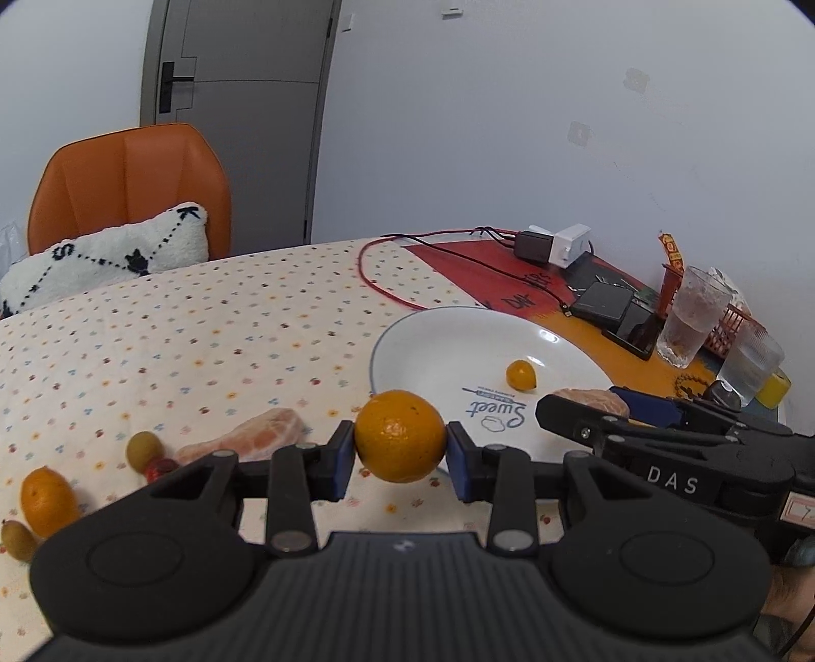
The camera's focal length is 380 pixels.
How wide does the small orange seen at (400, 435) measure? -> 3.4 cm.
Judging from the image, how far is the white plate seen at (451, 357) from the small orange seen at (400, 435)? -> 20.3 cm.
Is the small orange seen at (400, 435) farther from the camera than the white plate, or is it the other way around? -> The white plate.
